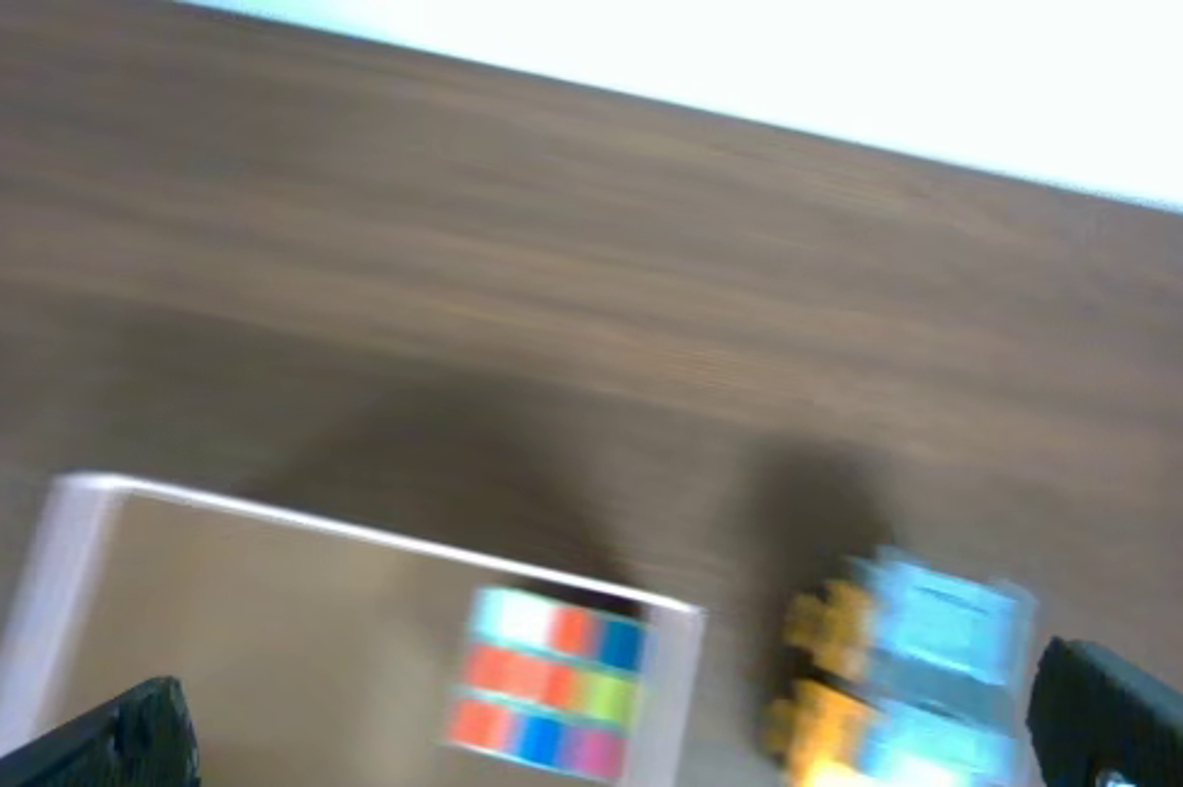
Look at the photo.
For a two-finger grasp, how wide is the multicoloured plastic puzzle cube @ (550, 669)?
The multicoloured plastic puzzle cube @ (550, 669) has a width of 2.3 in.
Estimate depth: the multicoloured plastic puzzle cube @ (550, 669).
The multicoloured plastic puzzle cube @ (550, 669) has a depth from the camera of 10.7 in.
